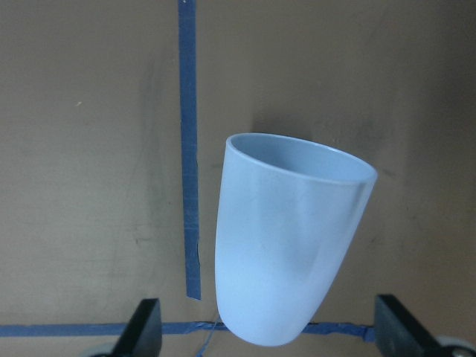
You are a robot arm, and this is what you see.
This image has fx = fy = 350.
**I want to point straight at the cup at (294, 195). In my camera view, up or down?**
Go up.

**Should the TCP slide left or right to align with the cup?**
Right, I think.

